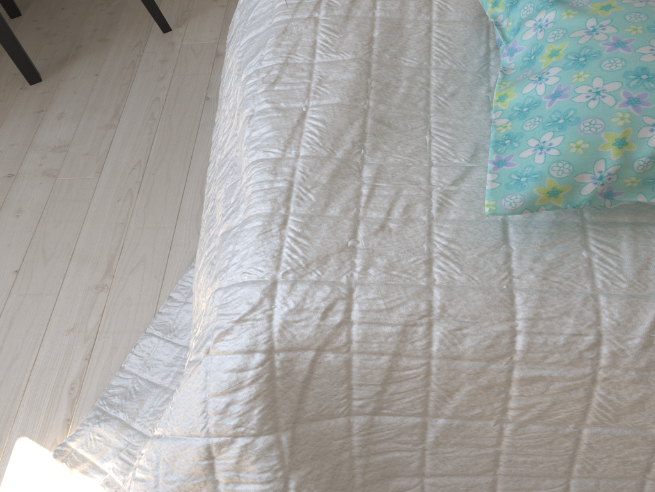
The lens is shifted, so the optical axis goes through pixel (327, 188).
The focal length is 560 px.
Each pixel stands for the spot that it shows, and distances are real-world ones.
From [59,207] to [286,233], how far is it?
924 millimetres

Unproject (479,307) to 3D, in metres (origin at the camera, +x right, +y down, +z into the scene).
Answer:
(0.15, 0.12, 0.57)

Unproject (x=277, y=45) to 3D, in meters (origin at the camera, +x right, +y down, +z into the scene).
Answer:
(-0.07, -0.20, 0.80)

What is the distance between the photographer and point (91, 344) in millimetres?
1127

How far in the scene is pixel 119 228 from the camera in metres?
1.29

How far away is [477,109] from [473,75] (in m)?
0.06

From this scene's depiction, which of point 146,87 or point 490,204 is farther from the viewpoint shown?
point 146,87

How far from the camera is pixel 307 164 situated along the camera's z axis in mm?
679

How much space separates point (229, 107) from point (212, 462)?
20.6 inches

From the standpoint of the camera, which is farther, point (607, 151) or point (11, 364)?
point (11, 364)

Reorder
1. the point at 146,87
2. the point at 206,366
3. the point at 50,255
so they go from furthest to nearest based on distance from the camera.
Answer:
the point at 146,87, the point at 50,255, the point at 206,366

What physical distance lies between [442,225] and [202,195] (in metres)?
0.82

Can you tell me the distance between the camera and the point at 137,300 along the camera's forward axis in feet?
3.86

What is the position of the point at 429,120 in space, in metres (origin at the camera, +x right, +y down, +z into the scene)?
(0.13, -0.09, 0.73)

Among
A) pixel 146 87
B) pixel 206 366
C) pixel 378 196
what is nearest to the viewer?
pixel 206 366

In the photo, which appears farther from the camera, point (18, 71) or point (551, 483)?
point (18, 71)

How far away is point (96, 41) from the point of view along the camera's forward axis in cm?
172

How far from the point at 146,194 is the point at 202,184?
0.44ft

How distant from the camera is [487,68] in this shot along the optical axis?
77 cm

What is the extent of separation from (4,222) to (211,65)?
668 millimetres

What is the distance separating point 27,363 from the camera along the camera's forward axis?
43.9 inches

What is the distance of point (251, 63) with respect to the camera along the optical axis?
2.70 ft

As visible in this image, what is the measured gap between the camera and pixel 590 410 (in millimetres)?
580
